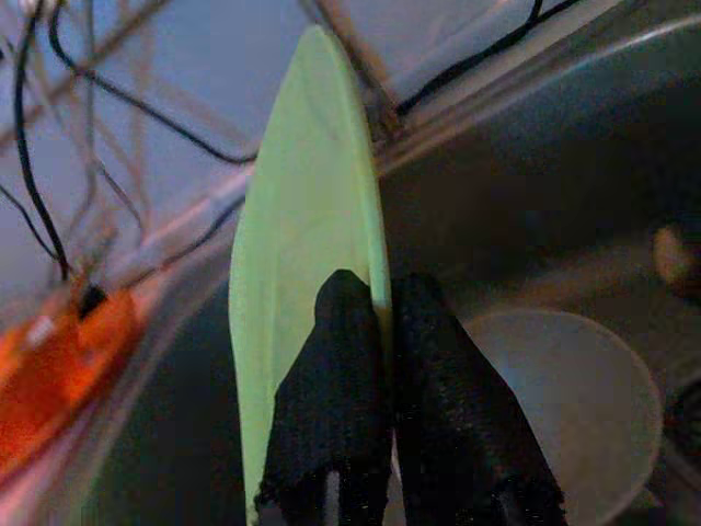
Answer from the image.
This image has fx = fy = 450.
How far away does the green plate @ (307, 241) sit from the point where this was shot? Roughly is fine. Answer in a sentence.
In this image, the depth of the green plate @ (307, 241) is roughly 175mm.
Which one is more distant from the lens: pixel (432, 95) or the pale round bowl @ (576, 406)? Answer in a sentence.
Comparing how far pixel (432, 95) and the pale round bowl @ (576, 406) are from the camera, the farther is pixel (432, 95).
Distance between the pale round bowl @ (576, 406) and the green plate @ (307, 241) please
Roughly is fine. Answer in a sentence.
The Euclidean distance from the pale round bowl @ (576, 406) to the green plate @ (307, 241) measures 268mm.
I want to know how far pixel (96, 432) is from pixel (588, 112). Roughly is fine. Tell me briefly.
Pixel (96, 432) and pixel (588, 112) are 398mm apart.
What's the distance to pixel (588, 112) from the camera position? Roughly is fine. Tell me briefly.
The estimated depth of pixel (588, 112) from the camera is 292mm.
Does pixel (96, 432) or pixel (473, 349) sit farther from the camera? Answer in a sentence.
Measured from the camera, the farther of pixel (96, 432) and pixel (473, 349) is pixel (96, 432).
Give an estimate of the distance between pixel (536, 304) and pixel (518, 264). Roughly is fine. Tell me briefly.
The estimated distance from pixel (518, 264) to pixel (536, 304) is 42mm.
